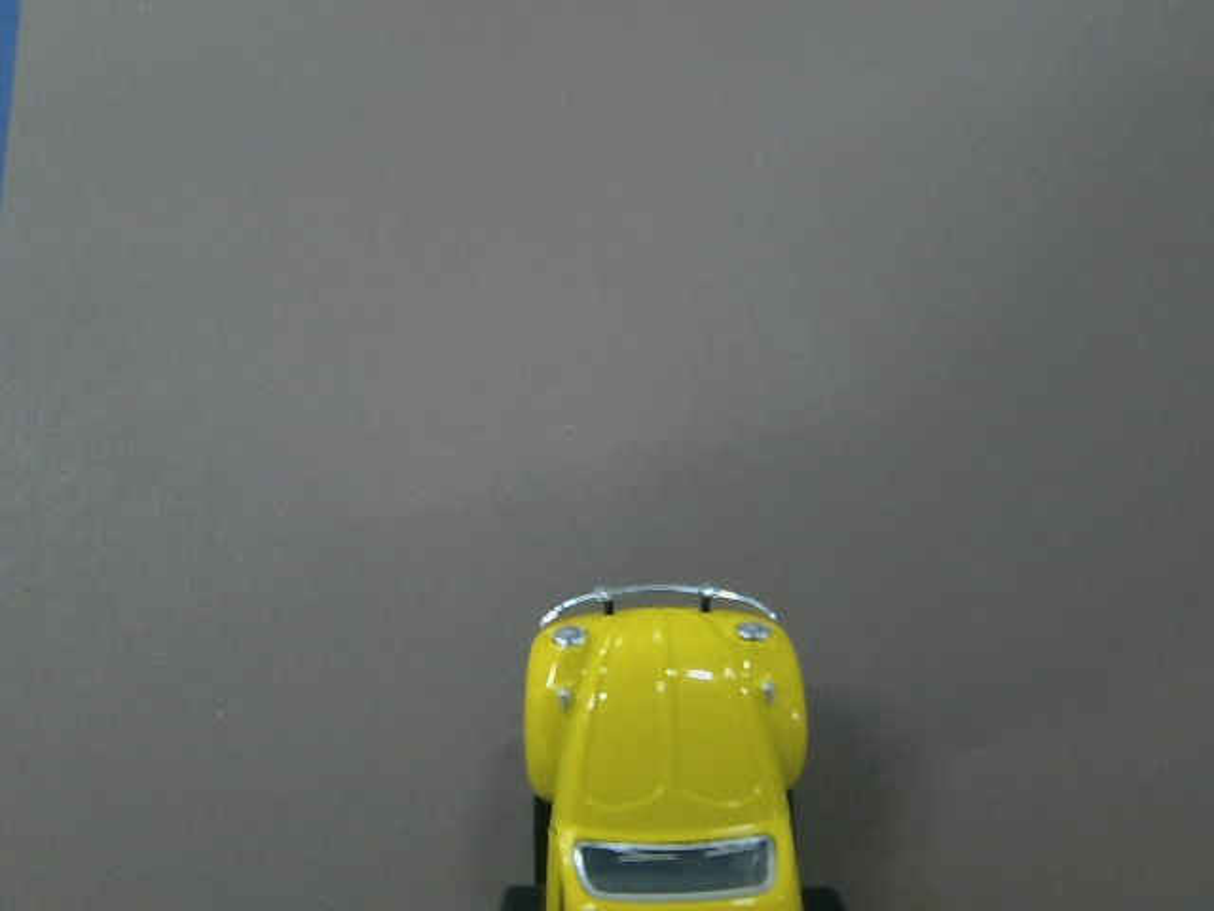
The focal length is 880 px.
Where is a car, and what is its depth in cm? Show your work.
Location: (664, 712)
Opposite edges: (526, 755), (807, 743)
Span in pixels = √((807 − 526)² + (755 − 743)²) = 281 px
True span ≈ 4.5 cm
Distance = focal length × true span / span in pixels = 880 × 4.5 / 281 = 14.1 cm
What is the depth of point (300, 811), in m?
0.183
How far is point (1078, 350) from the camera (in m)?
0.229
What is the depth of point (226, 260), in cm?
23.3
